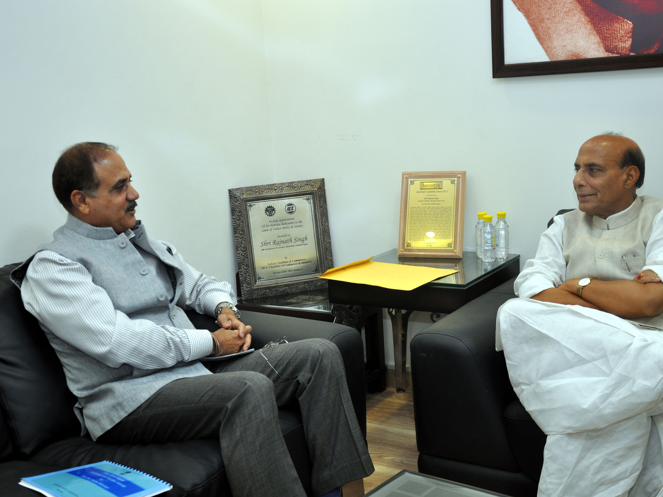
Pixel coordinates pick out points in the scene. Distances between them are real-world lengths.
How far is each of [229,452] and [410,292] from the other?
93cm

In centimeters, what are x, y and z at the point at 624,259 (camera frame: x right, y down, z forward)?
(92, 3, 178)

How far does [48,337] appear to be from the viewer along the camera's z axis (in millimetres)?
1615

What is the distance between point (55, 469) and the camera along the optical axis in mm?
1425

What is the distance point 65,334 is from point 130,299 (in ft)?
0.70

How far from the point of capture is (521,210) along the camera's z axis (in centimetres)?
243

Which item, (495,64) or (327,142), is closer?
(495,64)

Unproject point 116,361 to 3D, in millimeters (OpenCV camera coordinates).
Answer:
(-582, 305, 1553)

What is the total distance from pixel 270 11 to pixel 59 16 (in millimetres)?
1181

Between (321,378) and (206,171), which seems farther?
(206,171)

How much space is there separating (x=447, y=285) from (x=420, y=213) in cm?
59

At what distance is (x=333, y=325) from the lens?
1914 mm

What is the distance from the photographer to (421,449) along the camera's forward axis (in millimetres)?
1794

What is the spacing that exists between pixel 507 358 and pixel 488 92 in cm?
129

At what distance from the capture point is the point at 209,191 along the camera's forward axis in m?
2.60

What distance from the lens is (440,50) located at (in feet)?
8.18

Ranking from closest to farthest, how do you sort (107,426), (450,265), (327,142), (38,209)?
(107,426), (38,209), (450,265), (327,142)

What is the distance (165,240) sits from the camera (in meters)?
2.39

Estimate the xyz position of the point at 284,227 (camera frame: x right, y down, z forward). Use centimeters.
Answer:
(-22, -10, 269)

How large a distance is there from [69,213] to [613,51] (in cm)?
200

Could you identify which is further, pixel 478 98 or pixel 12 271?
pixel 478 98

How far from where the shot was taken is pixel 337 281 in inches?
88.9

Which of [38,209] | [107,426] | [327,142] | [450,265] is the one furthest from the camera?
[327,142]
